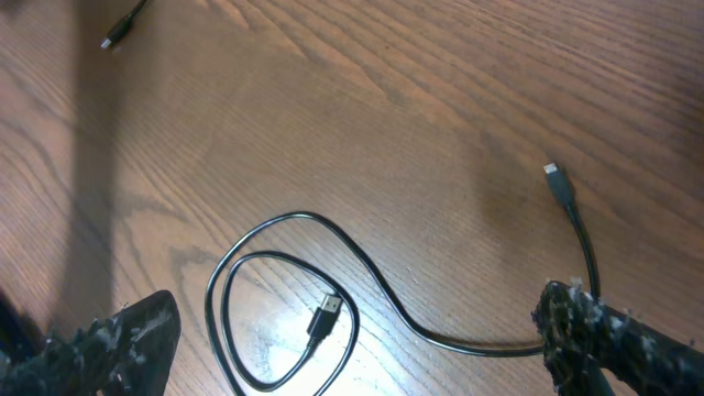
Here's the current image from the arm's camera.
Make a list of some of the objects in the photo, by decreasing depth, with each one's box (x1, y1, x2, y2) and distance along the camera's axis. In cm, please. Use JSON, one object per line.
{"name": "black USB cable", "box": [101, 0, 147, 50], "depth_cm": 39.4}
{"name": "black USB cable", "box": [205, 164, 600, 396], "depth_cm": 26.5}

